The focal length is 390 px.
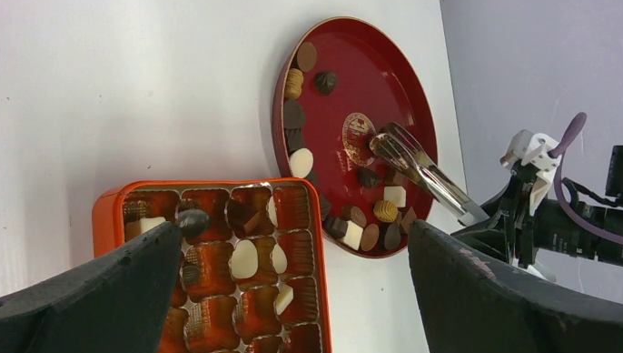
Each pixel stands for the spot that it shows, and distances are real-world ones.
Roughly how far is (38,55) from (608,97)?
75.8 cm

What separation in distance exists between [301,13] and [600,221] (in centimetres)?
39.2

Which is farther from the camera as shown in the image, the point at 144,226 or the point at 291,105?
the point at 291,105

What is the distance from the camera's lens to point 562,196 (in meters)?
0.413

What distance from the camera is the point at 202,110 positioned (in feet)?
1.196

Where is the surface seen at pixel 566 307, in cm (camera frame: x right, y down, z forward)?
(4.5, 2.3, 7.0)

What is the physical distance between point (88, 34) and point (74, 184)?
119 mm

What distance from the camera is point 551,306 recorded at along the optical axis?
0.071m

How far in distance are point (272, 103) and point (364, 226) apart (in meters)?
0.183

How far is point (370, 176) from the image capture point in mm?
504

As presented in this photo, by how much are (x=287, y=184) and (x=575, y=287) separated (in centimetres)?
60.4

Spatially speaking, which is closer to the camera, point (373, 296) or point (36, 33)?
point (36, 33)

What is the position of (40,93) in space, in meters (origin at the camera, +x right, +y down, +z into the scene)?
(-0.196, -0.060, 0.275)

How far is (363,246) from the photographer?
18.54 inches

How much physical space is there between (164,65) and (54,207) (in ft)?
0.494

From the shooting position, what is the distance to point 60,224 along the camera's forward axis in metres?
0.275

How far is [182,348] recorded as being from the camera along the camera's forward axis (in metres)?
0.287

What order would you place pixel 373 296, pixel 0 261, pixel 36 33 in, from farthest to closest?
pixel 373 296 → pixel 36 33 → pixel 0 261

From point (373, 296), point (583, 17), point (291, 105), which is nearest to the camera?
point (291, 105)

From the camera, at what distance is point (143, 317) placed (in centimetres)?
10.9

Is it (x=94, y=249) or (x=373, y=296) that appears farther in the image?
(x=373, y=296)

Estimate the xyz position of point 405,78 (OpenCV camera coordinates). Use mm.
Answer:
(137, -143, 582)

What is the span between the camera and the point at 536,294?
0.261 ft
